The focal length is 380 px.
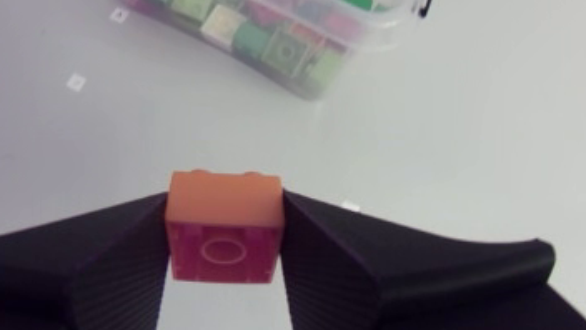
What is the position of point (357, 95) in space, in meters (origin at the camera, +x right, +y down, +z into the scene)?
(0.059, -0.061, 0.340)

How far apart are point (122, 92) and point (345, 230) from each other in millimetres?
313

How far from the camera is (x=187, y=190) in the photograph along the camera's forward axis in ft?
0.318

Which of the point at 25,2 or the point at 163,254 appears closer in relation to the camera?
the point at 163,254

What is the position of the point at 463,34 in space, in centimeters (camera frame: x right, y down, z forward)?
(19.0, -13.1, 36.4)

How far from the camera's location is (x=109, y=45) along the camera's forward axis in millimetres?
329

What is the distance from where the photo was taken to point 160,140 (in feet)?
1.038

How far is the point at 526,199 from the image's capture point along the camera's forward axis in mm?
336

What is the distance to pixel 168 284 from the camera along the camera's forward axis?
0.296m

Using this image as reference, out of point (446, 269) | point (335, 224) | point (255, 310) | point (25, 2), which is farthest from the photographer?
point (25, 2)

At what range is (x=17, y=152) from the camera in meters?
0.300

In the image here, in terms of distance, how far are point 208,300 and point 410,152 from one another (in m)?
0.215

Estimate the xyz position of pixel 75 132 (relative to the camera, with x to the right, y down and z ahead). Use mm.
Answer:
(-201, -25, 310)

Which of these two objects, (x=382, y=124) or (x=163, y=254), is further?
(x=382, y=124)

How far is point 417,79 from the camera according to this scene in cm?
34.8

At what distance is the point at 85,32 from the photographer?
12.98 inches

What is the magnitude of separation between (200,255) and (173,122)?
0.242 metres

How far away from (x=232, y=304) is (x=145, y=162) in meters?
0.143

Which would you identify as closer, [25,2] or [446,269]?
[446,269]

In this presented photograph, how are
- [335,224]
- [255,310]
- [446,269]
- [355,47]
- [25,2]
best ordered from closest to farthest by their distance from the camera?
1. [446,269]
2. [335,224]
3. [355,47]
4. [255,310]
5. [25,2]

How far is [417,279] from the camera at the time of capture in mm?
46

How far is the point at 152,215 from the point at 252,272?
1.56 inches

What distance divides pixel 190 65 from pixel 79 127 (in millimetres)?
122
